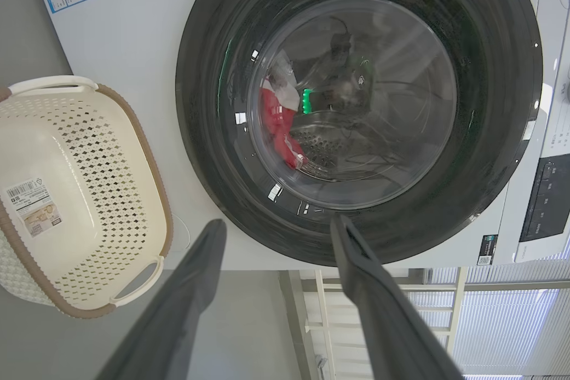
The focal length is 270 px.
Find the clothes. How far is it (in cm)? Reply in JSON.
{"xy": [275, 123], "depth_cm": 46.8}
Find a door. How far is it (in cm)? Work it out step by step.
Location: (210, 123)
Endpoints: (180, 125), (527, 125)
Size in pixels = 527 - 180 = 347 px
Actual size: about 45.8 cm
Distance from the camera = focal length * actual size / size in pixels = 270 * 45.8 / 347 = 35.6 cm
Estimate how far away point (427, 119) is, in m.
0.377
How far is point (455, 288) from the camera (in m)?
1.471
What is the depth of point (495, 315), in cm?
171.0
